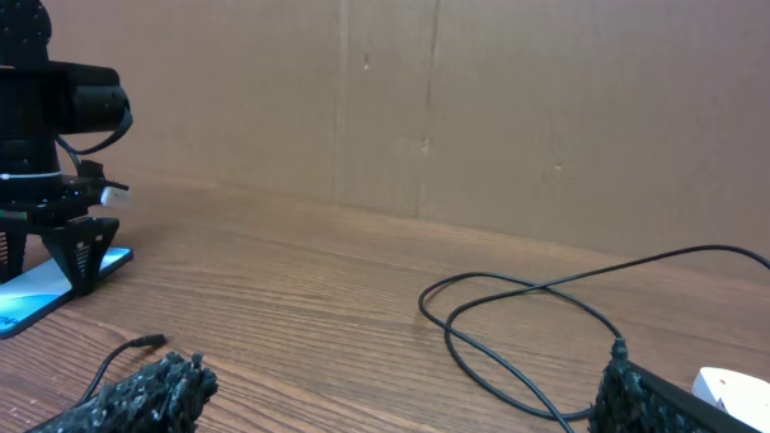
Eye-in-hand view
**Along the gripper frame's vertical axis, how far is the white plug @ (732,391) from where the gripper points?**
Approximately 18.1 cm down.

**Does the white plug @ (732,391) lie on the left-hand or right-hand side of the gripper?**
That's right.

